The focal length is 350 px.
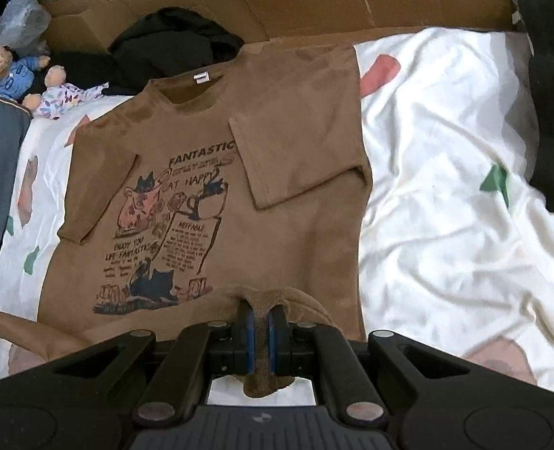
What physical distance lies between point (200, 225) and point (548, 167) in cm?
41.1

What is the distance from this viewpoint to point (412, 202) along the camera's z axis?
0.35 meters

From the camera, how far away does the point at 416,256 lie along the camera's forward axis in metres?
0.32

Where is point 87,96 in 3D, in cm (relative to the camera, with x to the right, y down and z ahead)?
(-47.9, -32.8, 76.3)

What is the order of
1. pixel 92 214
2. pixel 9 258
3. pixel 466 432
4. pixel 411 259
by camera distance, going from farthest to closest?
1. pixel 9 258
2. pixel 92 214
3. pixel 411 259
4. pixel 466 432

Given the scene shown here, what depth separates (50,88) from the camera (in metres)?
0.77

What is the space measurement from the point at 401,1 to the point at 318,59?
0.558 ft

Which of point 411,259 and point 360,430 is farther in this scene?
point 411,259

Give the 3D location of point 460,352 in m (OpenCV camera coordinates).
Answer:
(0.160, 0.110, 0.265)

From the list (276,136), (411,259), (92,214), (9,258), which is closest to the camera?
(411,259)

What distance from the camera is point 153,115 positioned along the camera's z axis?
61.6 centimetres

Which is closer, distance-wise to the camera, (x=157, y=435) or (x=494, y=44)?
(x=157, y=435)

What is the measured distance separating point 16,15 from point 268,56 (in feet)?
2.14

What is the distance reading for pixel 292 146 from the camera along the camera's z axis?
1.433ft

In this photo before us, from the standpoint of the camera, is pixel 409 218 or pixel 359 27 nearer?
pixel 409 218

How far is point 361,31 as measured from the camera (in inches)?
20.80

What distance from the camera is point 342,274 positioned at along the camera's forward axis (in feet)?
1.11

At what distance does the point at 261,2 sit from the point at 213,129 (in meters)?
0.27

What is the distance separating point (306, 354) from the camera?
0.09 metres

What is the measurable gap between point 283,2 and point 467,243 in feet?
1.63

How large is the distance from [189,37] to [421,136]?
49.5 cm

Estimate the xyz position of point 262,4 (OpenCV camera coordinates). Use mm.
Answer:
(-23, -400, 552)

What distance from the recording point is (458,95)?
0.37 metres
